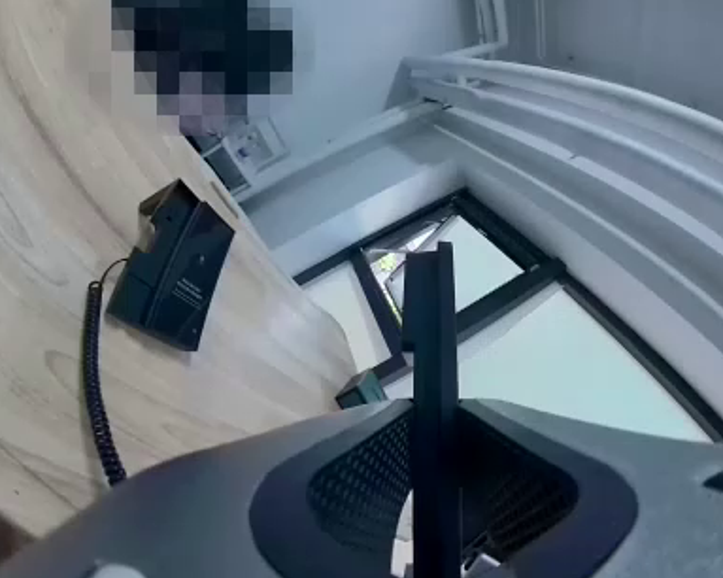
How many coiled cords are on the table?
There is one coiled cord.
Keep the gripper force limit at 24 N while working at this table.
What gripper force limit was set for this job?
The gripper force limit is 24 N.
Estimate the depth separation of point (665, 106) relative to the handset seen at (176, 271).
0.103 m
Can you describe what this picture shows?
A wrist camera view shows a dark gripper over a pale wood-look table with a black device on a coiled cord, beside dark-framed windows, white pipes and a pixelated area at the top.
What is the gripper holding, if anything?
Nothing that can be seen.
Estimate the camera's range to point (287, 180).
2.469 m
